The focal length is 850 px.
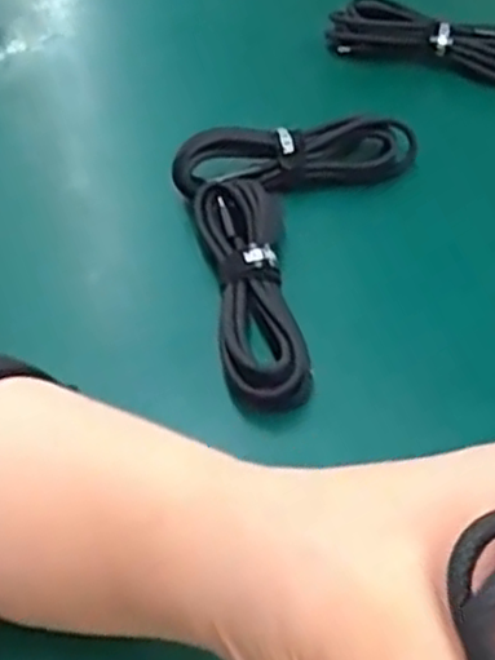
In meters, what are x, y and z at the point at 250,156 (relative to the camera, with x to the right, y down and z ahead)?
(0.001, -0.082, 0.396)

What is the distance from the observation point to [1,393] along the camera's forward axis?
0.25 m

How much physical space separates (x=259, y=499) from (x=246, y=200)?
19.6 cm

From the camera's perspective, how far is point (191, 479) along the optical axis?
0.701 feet

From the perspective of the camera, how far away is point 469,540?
15.3 centimetres

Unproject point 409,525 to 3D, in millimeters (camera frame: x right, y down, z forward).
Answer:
(32, 38, 173)

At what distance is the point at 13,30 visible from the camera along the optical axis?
1.672ft

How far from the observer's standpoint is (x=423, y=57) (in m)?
0.47

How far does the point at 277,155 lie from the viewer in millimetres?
398

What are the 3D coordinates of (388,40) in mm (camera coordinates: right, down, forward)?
(78, -161, 457)

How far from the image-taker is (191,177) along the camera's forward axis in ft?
1.27

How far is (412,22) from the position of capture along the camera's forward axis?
0.45 metres

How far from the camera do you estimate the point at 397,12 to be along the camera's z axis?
462 mm

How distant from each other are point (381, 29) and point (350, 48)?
0.02 m
